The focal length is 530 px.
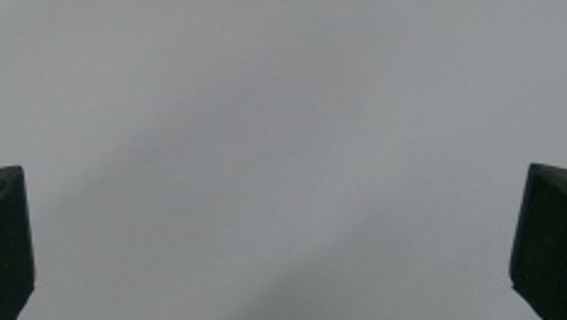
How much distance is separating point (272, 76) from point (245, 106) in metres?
0.015

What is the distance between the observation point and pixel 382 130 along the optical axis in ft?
0.581

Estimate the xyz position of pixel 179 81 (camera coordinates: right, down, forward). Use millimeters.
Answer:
(-40, -30, 198)

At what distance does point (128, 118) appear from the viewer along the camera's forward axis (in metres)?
0.191

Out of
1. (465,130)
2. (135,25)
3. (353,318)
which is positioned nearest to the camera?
(353,318)

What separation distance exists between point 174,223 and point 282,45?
0.080m

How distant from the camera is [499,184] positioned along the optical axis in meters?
0.164

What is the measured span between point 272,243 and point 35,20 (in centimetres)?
15.5

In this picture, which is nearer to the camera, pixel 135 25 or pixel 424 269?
pixel 424 269

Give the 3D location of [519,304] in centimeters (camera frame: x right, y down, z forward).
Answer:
(6.0, 3.7, 14.6)

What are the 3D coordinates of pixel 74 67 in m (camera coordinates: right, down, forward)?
(-0.086, -0.038, 0.208)

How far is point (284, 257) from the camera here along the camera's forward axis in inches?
6.21

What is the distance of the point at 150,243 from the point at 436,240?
0.085m

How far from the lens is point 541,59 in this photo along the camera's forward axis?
18.5 cm

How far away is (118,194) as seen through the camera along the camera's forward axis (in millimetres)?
175

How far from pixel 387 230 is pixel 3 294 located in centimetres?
10.9

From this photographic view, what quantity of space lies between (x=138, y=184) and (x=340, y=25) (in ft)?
0.315

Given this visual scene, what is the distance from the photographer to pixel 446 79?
0.607 ft

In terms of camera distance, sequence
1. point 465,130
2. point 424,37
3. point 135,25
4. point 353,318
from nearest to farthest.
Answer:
point 353,318
point 465,130
point 424,37
point 135,25

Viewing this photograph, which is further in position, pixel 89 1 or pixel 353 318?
pixel 89 1

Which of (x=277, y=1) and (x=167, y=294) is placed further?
(x=277, y=1)

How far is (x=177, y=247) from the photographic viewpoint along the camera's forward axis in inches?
6.38

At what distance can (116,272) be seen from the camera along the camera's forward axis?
160mm
